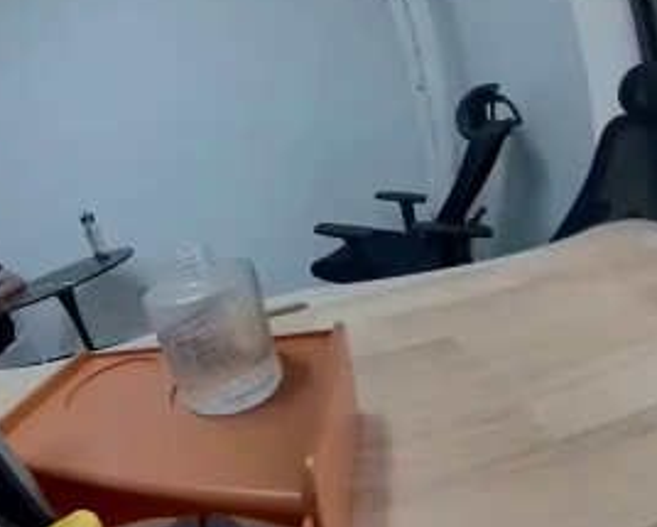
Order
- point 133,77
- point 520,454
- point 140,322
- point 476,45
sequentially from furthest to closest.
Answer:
point 140,322 > point 133,77 > point 476,45 > point 520,454

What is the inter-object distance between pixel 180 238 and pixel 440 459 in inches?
77.74

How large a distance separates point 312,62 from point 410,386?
191.9 centimetres

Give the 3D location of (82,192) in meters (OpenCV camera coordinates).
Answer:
(-1.335, -0.459, 1.788)

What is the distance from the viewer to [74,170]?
5.735ft

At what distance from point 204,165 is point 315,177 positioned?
0.581 m

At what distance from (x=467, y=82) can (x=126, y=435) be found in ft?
6.168

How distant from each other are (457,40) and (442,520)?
1.887 meters

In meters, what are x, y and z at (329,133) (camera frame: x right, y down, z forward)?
(0.024, -0.669, 1.970)

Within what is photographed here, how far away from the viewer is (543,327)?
0.362 m

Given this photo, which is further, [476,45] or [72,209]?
[72,209]

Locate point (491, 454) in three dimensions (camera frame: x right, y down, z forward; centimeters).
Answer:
(11.2, 11.7, 22.6)

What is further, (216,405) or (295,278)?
(295,278)

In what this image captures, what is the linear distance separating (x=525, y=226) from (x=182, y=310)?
1580 mm

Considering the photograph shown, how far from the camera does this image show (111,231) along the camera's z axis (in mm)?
1877

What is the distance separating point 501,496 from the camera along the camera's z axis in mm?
194

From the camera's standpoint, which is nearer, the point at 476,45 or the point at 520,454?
the point at 520,454

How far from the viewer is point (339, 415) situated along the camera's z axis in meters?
0.194

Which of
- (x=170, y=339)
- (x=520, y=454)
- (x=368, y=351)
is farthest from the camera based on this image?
(x=368, y=351)

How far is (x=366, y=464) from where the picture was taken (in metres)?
0.233

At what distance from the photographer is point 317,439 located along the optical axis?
0.479 feet

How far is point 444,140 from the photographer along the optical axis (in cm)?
160.6

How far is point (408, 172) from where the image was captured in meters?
2.085
